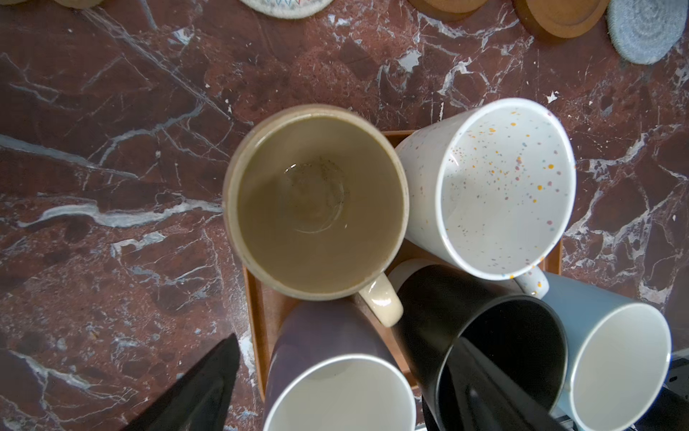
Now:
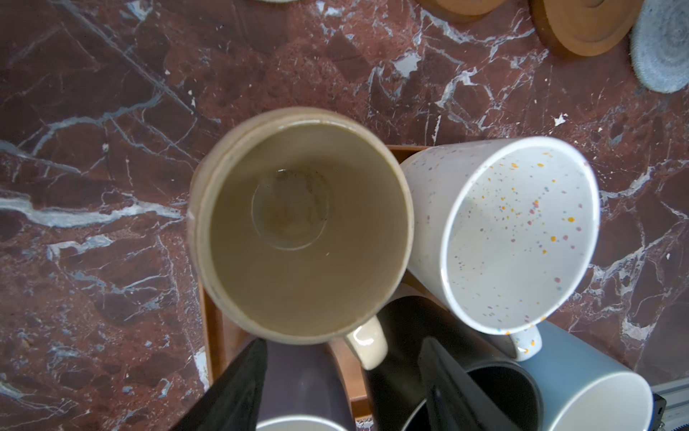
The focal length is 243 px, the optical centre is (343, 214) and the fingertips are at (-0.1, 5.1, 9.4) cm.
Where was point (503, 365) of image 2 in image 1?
[517, 298]
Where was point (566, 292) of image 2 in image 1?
[558, 232]
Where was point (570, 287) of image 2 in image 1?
[561, 227]
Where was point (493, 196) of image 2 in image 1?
[481, 163]
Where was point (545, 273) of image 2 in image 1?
[538, 219]
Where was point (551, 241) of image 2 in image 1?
[538, 190]
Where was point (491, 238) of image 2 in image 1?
[487, 201]
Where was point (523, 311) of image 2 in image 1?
[523, 256]
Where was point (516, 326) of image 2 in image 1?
[518, 269]
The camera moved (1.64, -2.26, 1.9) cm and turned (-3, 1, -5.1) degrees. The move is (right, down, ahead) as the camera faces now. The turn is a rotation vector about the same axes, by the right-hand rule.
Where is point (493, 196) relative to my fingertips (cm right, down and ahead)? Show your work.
Same point in image 1: (481, 163)
Lens distortion: small, but non-square pixels can throw off triangulation
Estimated depth ≈ 15.2 cm
Right of the camera = (x - centre x) · depth / focal length = (493 - 343) · 15.2 / 243 = 9.4 cm
Down from the camera = (y - centre y) · depth / focal length = (196 - 214) · 15.2 / 243 = -1.1 cm
From the fingertips = (right, down, depth) - fingertips = (9.4, -1.1, 15.2) - (-0.1, 5.1, 9.4) = (9.5, -6.2, 5.8) cm
Would the fingertips close on that exact spot? no
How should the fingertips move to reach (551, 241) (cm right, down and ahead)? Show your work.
Same point in image 1: (538, 190)
Lens distortion: small, but non-square pixels can throw off triangulation
Estimated depth ≈ 12.9 cm
Right of the camera = (x - centre x) · depth / focal length = (551 - 343) · 12.9 / 243 = 11.0 cm
Down from the camera = (y - centre y) · depth / focal length = (241 - 214) · 12.9 / 243 = 1.4 cm
From the fingertips = (right, down, depth) - fingertips = (11.0, 1.4, 12.9) - (-0.1, 5.1, 9.4) = (11.1, -3.7, 3.5) cm
Would the fingertips close on that exact spot? no
